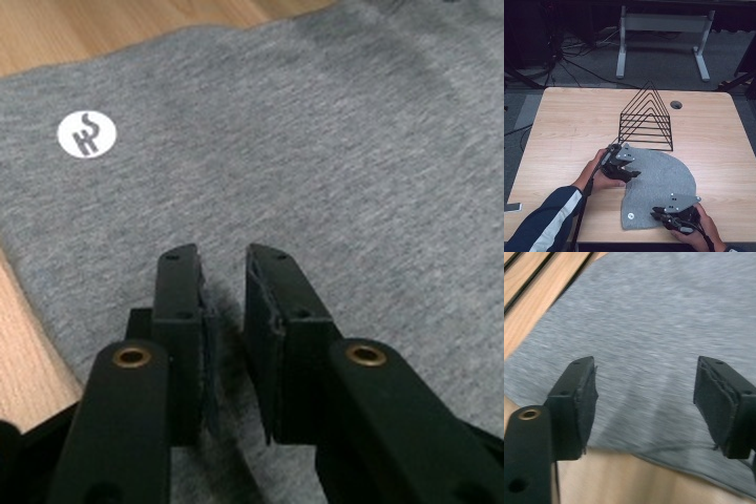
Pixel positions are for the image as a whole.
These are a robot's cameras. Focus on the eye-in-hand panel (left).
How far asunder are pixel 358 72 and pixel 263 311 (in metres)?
0.14

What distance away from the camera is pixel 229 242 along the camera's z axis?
130mm

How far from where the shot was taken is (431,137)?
181 mm

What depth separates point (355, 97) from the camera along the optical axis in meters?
0.18

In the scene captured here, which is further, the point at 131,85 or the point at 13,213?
the point at 131,85

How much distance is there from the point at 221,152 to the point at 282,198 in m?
0.03

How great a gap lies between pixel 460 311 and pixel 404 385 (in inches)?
3.48

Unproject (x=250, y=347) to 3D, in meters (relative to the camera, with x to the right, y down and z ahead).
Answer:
(-0.001, 0.019, 0.093)

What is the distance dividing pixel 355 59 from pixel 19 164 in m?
0.14

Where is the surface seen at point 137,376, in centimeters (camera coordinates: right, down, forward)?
(-1.6, 1.8, 6.2)

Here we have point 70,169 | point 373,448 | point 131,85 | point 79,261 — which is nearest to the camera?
point 373,448

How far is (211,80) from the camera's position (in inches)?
6.87

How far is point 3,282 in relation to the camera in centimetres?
12.5

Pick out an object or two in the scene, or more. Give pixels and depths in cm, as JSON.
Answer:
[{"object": "small white round logo", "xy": [87, 133], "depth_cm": 15.3}]

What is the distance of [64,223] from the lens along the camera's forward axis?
13.4cm

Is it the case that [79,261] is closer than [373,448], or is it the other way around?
[373,448]

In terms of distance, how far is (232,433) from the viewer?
0.315 ft

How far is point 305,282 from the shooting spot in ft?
0.29
